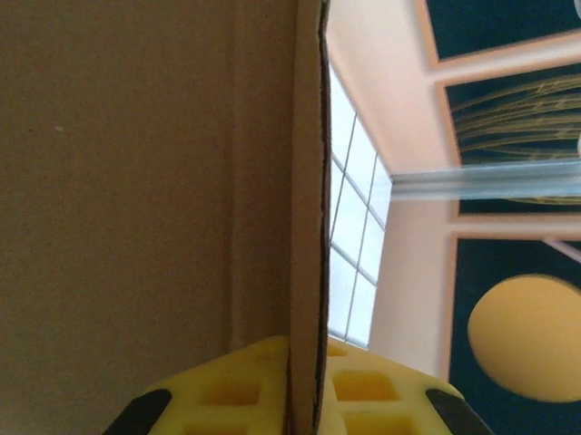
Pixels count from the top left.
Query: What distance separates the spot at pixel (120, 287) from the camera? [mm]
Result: The spot at pixel (120, 287) sits about 126 mm away.
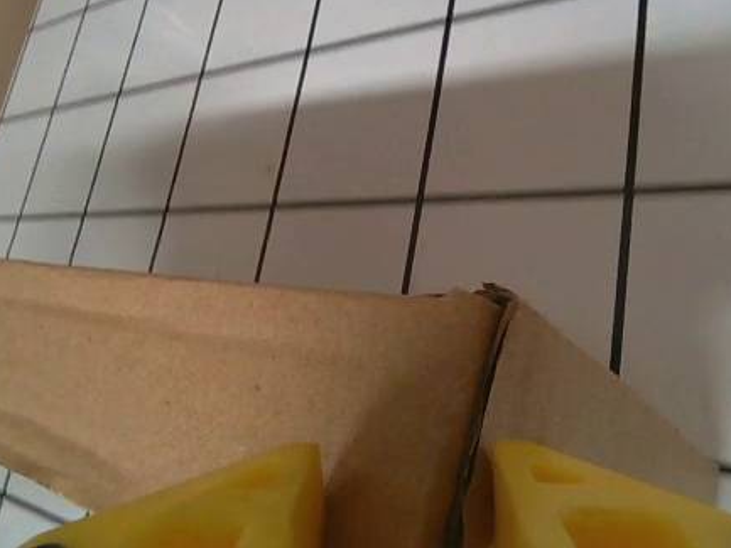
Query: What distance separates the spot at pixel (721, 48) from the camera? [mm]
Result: The spot at pixel (721, 48) sits about 253 mm away.
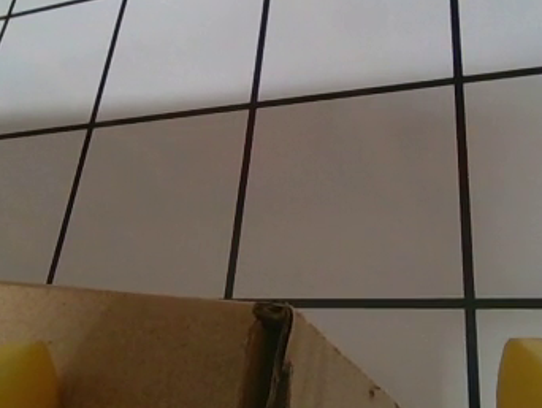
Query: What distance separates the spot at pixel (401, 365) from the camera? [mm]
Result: The spot at pixel (401, 365) sits about 238 mm away.
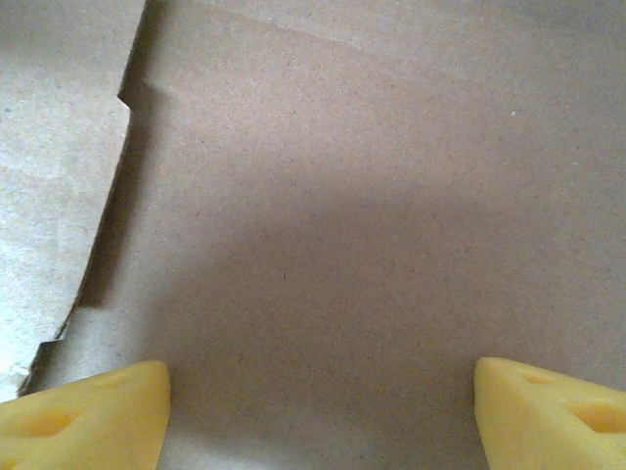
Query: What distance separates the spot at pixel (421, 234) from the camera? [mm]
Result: The spot at pixel (421, 234) sits about 96 mm away.
